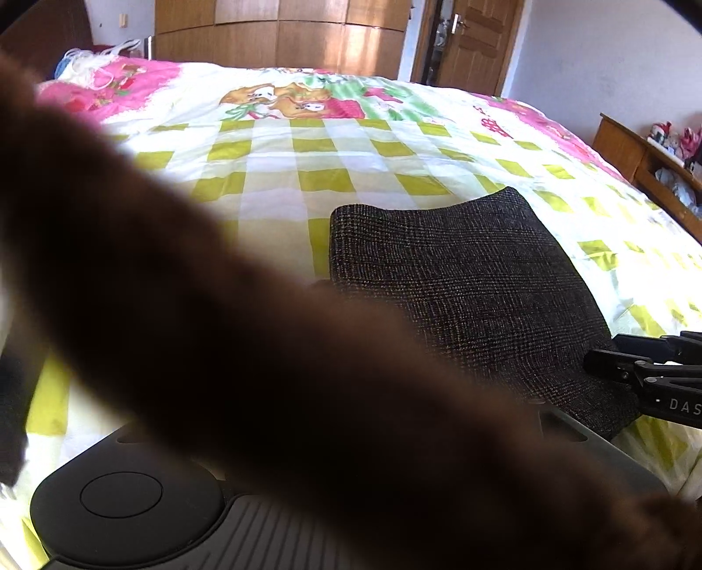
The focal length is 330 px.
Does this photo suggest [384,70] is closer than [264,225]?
No

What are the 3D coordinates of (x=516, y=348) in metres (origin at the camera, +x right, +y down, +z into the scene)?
(0.093, 0.025, 0.167)

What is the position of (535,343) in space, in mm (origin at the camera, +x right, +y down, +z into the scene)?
(110, 23, 173)

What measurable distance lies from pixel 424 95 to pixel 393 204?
0.670m

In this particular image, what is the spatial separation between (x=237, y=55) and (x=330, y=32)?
610 millimetres

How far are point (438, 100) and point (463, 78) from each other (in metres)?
2.099

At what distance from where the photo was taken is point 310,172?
33.0 centimetres

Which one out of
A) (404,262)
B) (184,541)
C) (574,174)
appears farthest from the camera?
(574,174)

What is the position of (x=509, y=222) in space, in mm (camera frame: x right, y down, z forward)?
(129, -67, 239)

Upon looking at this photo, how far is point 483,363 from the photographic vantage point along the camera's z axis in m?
0.156

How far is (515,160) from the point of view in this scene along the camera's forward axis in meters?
0.482

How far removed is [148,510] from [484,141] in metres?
0.652

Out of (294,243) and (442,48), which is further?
(442,48)

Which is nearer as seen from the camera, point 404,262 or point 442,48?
point 404,262

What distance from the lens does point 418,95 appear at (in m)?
0.726

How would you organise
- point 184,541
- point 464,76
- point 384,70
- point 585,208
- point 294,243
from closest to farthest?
1. point 184,541
2. point 294,243
3. point 585,208
4. point 384,70
5. point 464,76

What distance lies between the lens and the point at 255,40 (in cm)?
150.2

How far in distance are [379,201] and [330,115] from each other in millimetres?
324

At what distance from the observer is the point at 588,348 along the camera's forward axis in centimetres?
17.9

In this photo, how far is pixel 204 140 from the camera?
0.391 metres

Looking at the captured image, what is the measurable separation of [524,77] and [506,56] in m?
0.274

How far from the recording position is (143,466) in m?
0.056

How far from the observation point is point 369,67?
1782 millimetres
